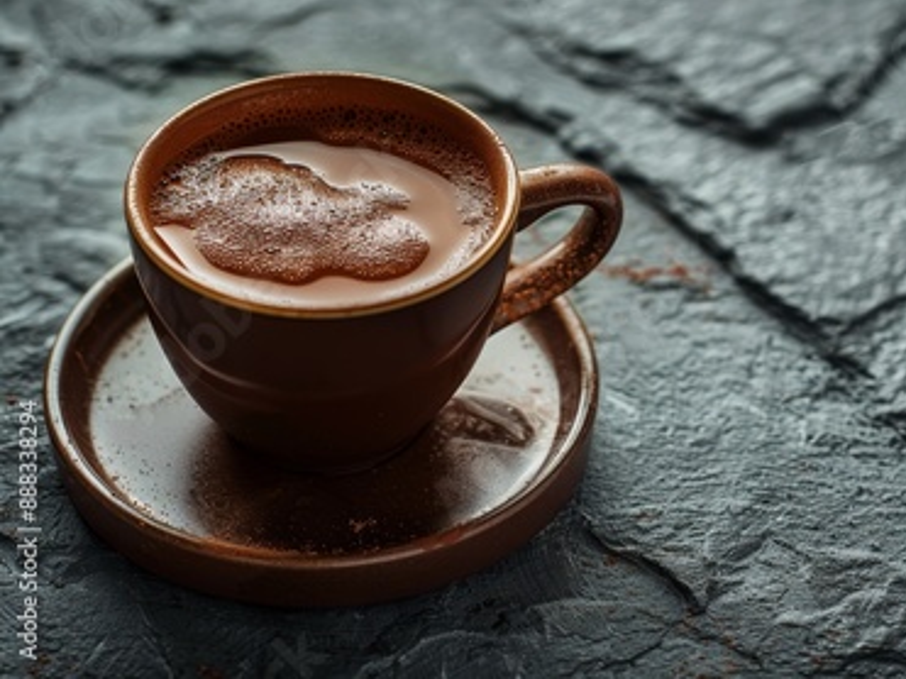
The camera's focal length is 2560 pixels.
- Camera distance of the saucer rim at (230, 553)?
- 590 mm
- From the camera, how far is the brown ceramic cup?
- 575 mm
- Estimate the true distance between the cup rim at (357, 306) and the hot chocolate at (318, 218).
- 40 mm
